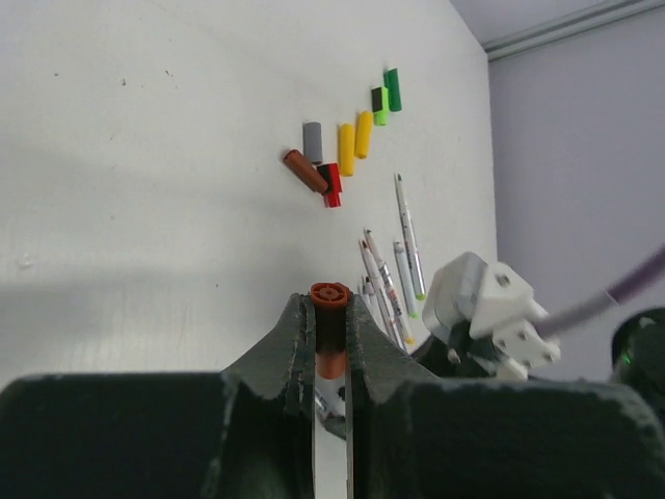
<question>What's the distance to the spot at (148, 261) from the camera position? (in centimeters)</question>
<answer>20.3 centimeters</answer>
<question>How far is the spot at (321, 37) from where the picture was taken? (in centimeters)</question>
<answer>32.8 centimeters</answer>
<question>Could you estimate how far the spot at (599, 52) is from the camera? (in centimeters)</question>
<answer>66.0 centimeters</answer>
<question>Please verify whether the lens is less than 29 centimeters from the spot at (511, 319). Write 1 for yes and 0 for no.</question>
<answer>1</answer>
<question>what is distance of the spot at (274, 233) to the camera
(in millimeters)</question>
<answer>275 millimeters</answer>
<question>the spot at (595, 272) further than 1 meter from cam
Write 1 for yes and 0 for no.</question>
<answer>0</answer>
